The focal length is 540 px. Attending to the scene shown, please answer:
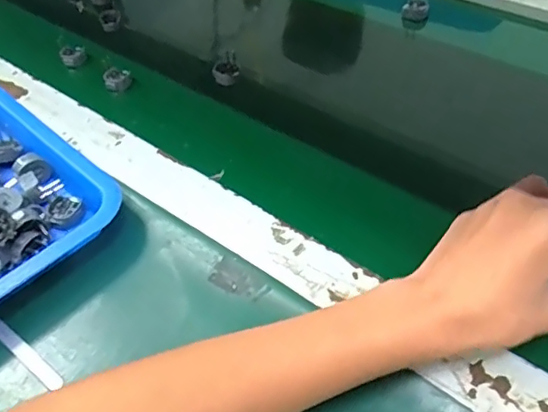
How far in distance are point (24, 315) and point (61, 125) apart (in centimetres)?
21.0

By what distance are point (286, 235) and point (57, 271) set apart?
17.3 cm

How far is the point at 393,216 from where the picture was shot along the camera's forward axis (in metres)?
0.59

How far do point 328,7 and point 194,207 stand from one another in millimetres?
988

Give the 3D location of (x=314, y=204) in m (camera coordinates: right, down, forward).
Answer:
(0.043, -0.001, 0.583)

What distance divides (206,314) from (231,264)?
0.04 m

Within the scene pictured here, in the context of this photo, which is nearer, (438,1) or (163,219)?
(163,219)

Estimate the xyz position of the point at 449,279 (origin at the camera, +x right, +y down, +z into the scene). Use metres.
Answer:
(0.100, 0.041, 0.308)

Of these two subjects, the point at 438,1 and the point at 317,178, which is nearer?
the point at 317,178

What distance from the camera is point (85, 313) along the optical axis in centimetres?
38.6

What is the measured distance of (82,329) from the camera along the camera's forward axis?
14.90 inches

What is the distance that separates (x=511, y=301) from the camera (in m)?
0.29

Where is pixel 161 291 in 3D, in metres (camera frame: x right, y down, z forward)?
(-0.079, 0.060, 0.382)

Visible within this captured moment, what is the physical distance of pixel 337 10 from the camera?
1.30 m

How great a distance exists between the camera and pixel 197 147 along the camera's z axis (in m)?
0.54

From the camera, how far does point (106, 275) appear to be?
0.41 meters

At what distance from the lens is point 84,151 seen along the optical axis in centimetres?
50.4

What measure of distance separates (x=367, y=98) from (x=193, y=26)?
0.50 m

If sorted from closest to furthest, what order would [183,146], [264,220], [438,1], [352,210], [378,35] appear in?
[264,220]
[183,146]
[352,210]
[438,1]
[378,35]

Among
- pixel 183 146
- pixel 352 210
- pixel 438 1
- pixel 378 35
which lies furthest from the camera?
pixel 378 35

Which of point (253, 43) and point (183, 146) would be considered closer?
point (183, 146)

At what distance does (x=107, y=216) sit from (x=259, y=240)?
114mm

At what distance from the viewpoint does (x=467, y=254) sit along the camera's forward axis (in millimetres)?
314
